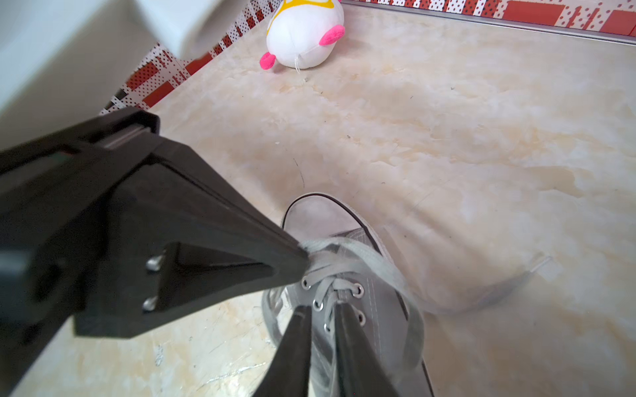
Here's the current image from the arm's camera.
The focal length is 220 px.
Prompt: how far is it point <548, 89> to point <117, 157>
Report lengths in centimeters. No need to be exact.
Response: 37 centimeters

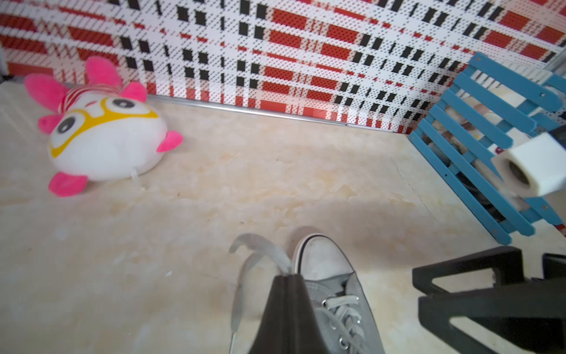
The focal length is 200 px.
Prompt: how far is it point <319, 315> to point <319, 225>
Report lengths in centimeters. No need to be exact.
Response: 13 centimeters

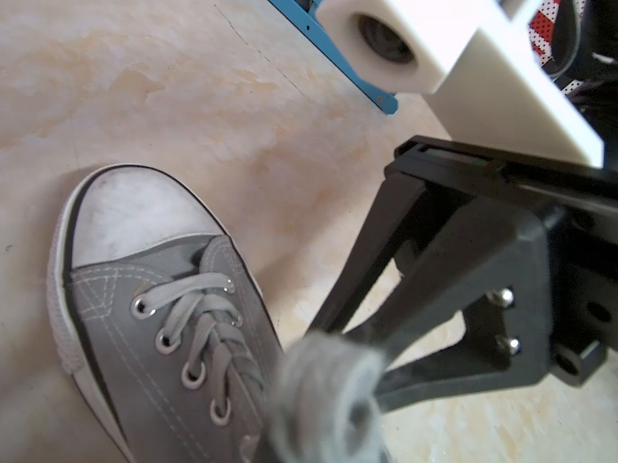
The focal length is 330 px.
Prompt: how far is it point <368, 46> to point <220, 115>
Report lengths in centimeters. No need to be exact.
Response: 21 centimeters

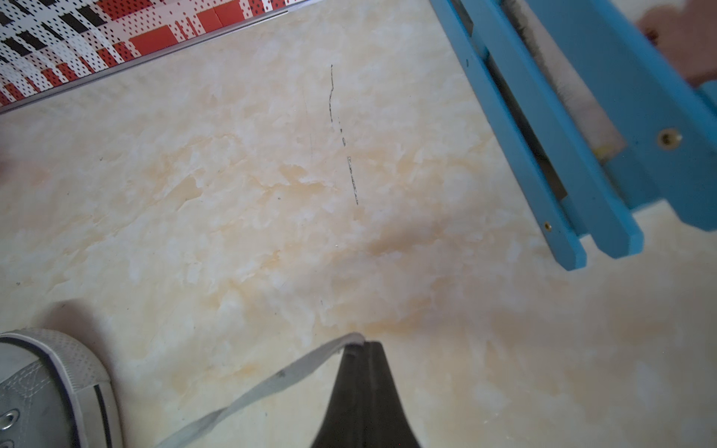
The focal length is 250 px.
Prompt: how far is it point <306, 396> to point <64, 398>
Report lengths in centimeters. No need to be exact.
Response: 17 centimeters

